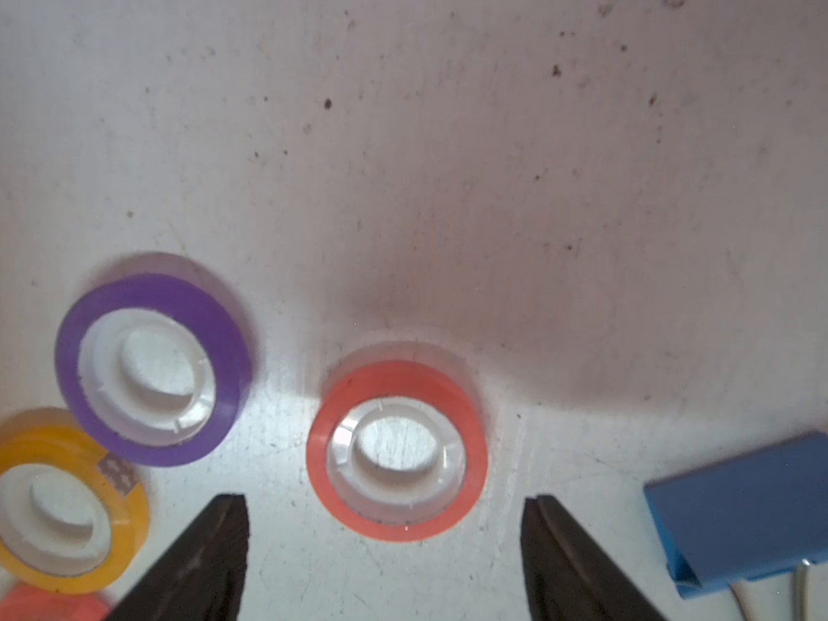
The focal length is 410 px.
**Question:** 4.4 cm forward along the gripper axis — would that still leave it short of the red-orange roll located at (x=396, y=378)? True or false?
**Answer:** False

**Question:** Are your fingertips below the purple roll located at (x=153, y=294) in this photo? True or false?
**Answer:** True.

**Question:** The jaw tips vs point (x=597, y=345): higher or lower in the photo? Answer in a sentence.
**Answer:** The jaw tips are lower in the photo.

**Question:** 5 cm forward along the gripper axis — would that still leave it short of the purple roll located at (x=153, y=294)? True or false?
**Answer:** False

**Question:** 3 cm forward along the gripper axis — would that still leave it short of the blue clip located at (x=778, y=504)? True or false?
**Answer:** False

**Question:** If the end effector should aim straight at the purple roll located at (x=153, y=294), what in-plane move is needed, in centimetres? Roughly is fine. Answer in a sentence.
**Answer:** In the wrist camera view, aligning the jaws with the purple roll located at (x=153, y=294) takes a move of 7 cm to the left and 4 cm up.

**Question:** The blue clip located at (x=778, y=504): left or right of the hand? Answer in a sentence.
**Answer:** In the photo, the blue clip located at (x=778, y=504) is found to the right of the gripper.

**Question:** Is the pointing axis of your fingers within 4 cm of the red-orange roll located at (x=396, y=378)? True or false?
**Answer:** True

